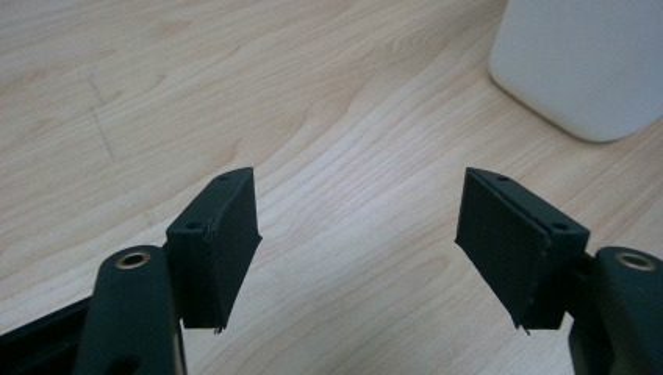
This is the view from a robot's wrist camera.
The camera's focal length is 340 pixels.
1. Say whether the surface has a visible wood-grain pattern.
Yes, the surface has a visible wood-grain pattern.
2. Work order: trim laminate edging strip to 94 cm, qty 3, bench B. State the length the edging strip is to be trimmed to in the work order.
94 cm
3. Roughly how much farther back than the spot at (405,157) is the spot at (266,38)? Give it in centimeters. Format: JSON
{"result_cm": 7.9}
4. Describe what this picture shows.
A dark two-fingered gripper is open above a light wood-grain surface, with part of a smooth white object at the upper right.
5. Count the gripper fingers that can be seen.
Two fingers
